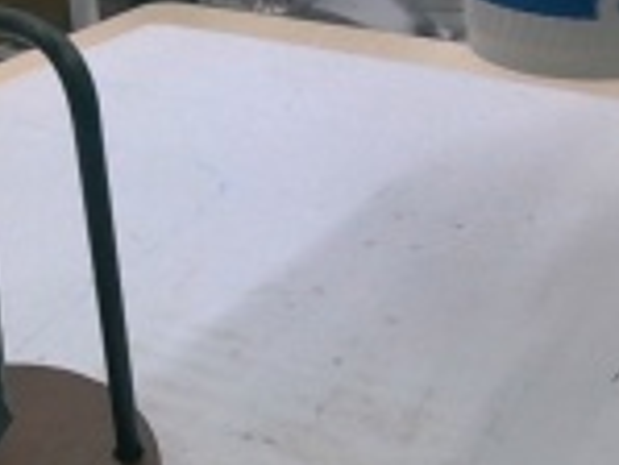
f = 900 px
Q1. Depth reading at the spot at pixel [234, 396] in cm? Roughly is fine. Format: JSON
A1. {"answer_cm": 29}

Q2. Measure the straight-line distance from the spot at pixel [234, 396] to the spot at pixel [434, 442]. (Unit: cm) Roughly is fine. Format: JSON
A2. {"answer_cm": 7}

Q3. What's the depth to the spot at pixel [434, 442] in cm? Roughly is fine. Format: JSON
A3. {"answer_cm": 28}

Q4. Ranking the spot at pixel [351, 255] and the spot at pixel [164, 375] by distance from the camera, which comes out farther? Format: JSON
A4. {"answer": "spot at pixel [351, 255]"}

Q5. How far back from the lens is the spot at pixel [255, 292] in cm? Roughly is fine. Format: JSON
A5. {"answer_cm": 35}

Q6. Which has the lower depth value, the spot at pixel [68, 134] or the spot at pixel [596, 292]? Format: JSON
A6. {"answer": "spot at pixel [596, 292]"}

